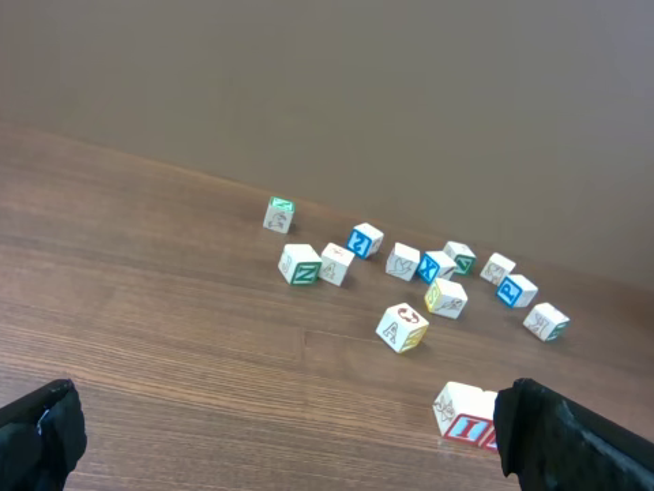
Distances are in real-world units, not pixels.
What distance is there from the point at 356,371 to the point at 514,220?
44.3 cm

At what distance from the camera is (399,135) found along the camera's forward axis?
0.609 metres

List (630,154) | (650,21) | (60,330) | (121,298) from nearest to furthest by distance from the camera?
(60,330)
(121,298)
(650,21)
(630,154)

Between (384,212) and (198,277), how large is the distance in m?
0.346

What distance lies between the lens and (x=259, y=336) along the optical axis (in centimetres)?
35.8

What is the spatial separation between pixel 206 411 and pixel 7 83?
51.0cm

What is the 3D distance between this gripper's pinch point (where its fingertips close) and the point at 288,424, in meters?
0.220

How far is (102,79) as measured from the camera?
1.757 ft

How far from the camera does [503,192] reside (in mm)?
667

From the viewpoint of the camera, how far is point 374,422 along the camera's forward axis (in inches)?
12.73

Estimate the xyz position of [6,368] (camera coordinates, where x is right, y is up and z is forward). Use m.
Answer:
(-0.199, -0.076, 0.258)

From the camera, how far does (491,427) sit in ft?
1.075

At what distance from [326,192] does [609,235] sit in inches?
17.91

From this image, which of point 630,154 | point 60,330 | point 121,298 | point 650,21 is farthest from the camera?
point 630,154

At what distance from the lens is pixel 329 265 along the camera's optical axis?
1.501ft

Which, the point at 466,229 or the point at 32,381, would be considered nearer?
the point at 32,381

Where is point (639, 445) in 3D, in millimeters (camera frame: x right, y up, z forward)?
(46, -30, 68)

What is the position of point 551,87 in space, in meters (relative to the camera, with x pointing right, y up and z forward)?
(0.291, 0.205, 0.593)

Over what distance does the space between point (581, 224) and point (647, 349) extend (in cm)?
21.2

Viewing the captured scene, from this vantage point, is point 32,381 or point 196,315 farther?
point 196,315

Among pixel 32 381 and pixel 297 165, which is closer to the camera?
pixel 32 381

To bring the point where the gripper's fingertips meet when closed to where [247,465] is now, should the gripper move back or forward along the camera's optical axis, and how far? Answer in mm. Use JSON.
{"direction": "forward", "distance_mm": 167}

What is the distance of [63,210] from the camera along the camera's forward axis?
41.6cm

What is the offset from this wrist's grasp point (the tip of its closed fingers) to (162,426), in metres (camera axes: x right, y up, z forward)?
(-0.093, -0.077, 0.169)

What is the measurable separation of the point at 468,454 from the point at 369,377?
0.089 metres

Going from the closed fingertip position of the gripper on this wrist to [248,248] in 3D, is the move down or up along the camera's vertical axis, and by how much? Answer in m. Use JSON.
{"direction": "up", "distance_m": 0.030}

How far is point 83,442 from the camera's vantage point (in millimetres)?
94
